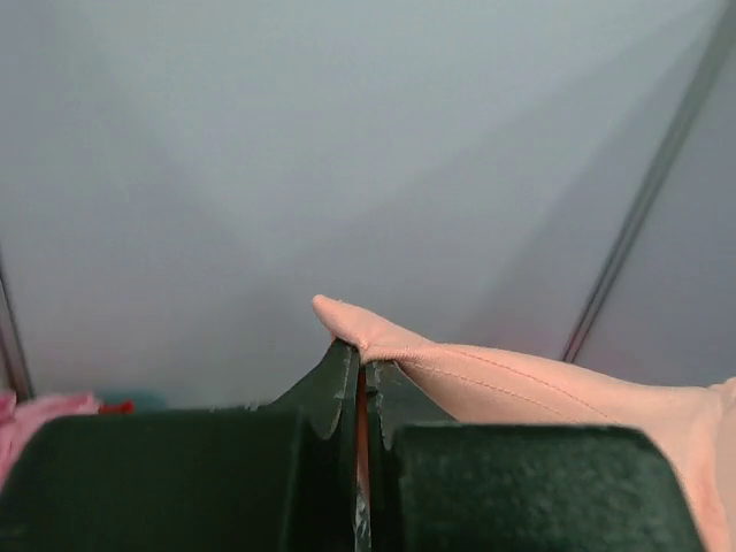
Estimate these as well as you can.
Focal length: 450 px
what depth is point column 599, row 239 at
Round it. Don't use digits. One hundred one centimetres
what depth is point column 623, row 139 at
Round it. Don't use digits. Eighty-seven centimetres
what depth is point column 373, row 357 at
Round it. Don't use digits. Eleven centimetres
